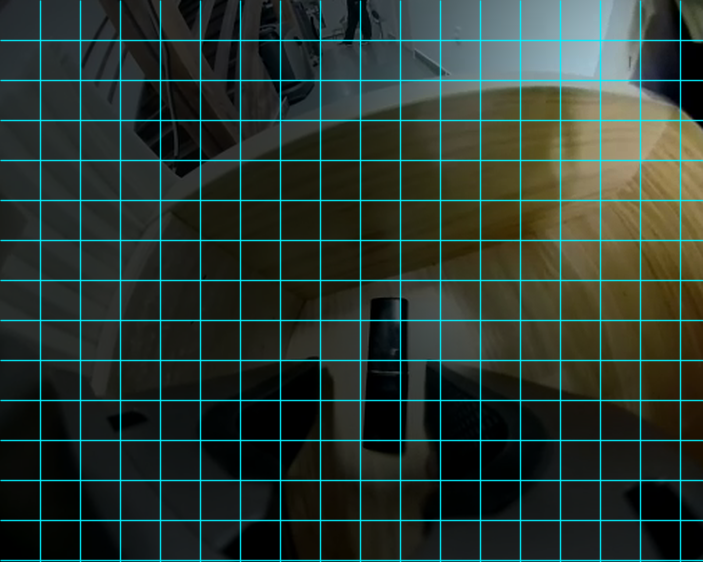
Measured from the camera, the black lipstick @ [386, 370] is 0.10 m away.
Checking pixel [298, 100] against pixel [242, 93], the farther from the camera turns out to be pixel [298, 100].
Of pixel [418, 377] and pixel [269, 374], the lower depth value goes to pixel [269, 374].
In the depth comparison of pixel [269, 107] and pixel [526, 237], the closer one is pixel [526, 237].
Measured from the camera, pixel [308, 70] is 1.49 m away.
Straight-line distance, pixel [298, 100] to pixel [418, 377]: 2.20 m.
